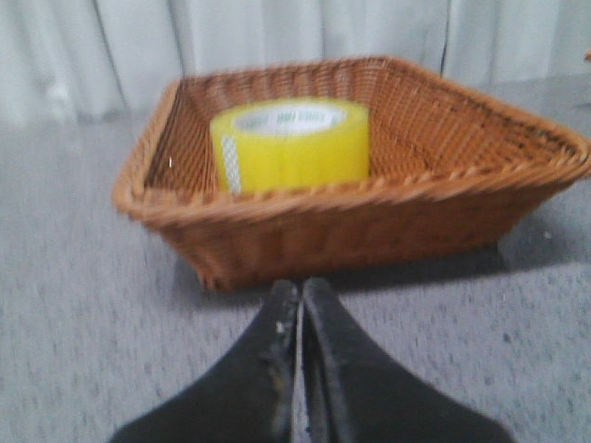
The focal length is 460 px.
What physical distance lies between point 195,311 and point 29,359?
0.246 feet

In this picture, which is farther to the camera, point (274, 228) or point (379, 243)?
point (379, 243)

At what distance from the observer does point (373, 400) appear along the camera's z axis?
6.3cm

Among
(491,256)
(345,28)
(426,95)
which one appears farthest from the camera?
(345,28)

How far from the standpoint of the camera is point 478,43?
621 mm

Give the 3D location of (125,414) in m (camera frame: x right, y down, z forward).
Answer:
(-0.066, 0.075, 0.184)

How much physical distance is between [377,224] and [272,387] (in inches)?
6.49

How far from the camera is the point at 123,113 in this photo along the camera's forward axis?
23.28 inches

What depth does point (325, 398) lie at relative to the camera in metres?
0.07

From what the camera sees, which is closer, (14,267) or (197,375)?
(197,375)

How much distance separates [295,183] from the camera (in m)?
0.28

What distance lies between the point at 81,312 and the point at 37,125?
1.399ft

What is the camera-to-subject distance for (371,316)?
0.741 feet

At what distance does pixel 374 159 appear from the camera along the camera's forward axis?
0.39 meters

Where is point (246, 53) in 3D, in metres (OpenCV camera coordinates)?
(-0.062, -0.213, 0.582)

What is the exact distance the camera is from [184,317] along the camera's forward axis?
0.23 metres

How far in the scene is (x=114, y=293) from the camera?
25.4 cm

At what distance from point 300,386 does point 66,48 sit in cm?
56.1

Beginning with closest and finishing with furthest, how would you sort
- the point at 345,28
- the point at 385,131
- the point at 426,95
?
the point at 426,95 → the point at 385,131 → the point at 345,28

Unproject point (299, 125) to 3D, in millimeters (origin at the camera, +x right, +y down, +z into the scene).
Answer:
(3, -74, 352)

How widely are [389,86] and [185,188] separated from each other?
0.850 feet

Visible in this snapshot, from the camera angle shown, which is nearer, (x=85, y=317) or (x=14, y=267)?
(x=85, y=317)

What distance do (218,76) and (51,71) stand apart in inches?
9.15
